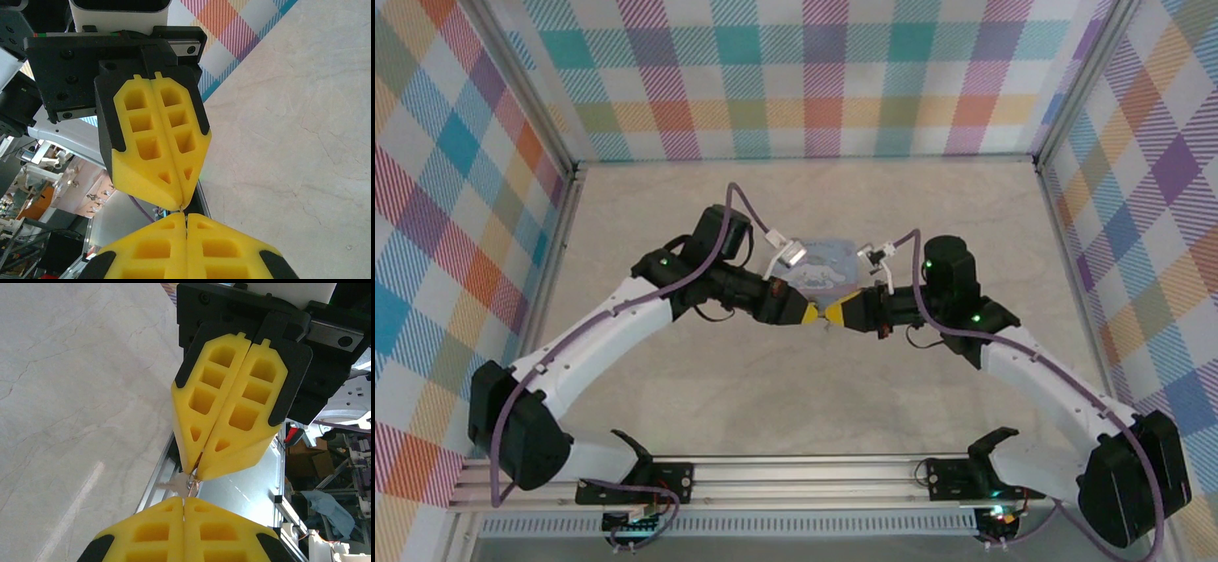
- How far is the point at <241, 531> from where the picture was taken?
- 0.065 metres
- Tell me if the point at <290, 320> is beyond 0.04 metres from the camera.
- Yes
- Which of the point at <312, 364> and the point at <153, 333> is the camera farther from?
- The point at <153, 333>
- Camera-to-point at <219, 517> range?
- 0.072 metres
